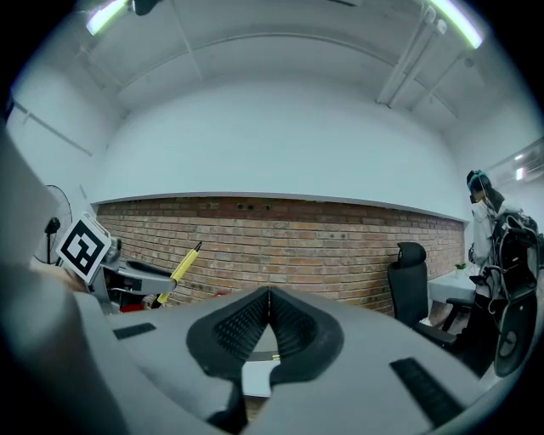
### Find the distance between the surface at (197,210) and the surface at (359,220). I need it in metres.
Looks like 1.172 metres.

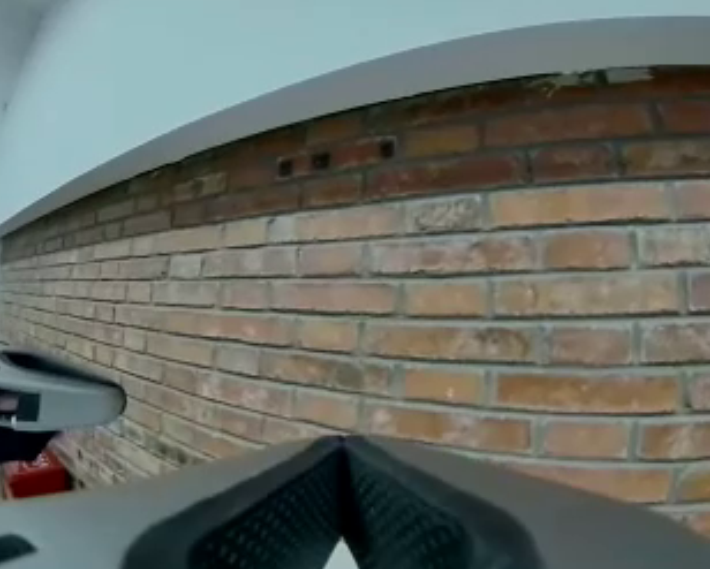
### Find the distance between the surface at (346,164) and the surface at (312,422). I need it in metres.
Looks like 0.408 metres.

